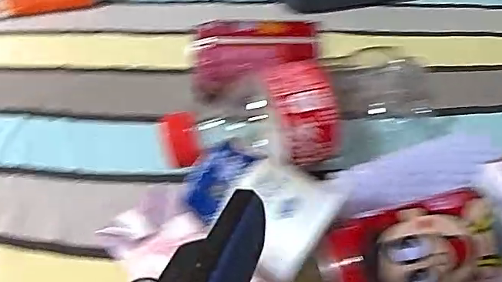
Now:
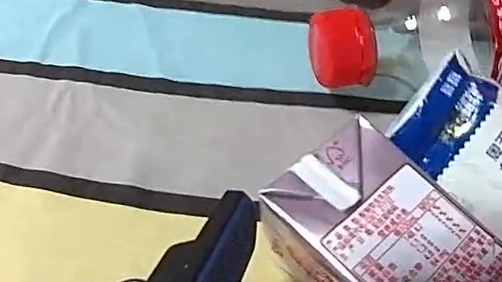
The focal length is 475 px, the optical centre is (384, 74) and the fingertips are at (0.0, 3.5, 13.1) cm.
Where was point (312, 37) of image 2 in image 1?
[162, 136]
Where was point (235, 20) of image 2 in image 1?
[130, 125]
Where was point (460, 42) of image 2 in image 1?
[268, 126]
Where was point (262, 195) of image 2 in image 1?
[105, 240]
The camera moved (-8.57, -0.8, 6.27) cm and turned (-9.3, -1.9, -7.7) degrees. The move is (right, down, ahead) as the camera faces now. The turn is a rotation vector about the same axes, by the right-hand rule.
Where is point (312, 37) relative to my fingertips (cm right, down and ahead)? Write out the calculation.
Same point in image 1: (162, 136)
Lens distortion: too large to triangulate
Depth ≈ 17.7 cm
Right of the camera = (x - centre x) · depth / focal length = (312 - 384) · 17.7 / 475 = -2.7 cm
Down from the camera = (y - centre y) · depth / focal length = (37 - 74) · 17.7 / 475 = -1.4 cm
From the fingertips = (right, down, depth) - fingertips = (-2.7, -1.4, 17.7) - (0.0, 3.5, 13.1) = (-2.7, -4.9, 4.6) cm
If I closed now, would that point be between the fingertips? no
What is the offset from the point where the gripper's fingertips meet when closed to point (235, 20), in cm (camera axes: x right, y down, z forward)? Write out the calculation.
Same point in image 1: (130, 125)
Lens distortion: too large to triangulate
Depth ≈ 21.6 cm
Right of the camera ≈ -7.0 cm
Down from the camera ≈ -2.6 cm
From the fingertips = (right, down, depth) - fingertips = (-7.0, -2.6, 21.6) - (0.0, 3.5, 13.1) = (-7.0, -6.1, 8.5) cm
If I closed now, would that point be between the fingertips? no
